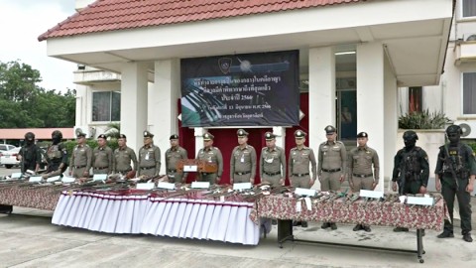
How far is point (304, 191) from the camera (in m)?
5.777
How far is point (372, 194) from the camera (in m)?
5.443
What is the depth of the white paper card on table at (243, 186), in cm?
650.8
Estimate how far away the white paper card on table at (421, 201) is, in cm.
503.7
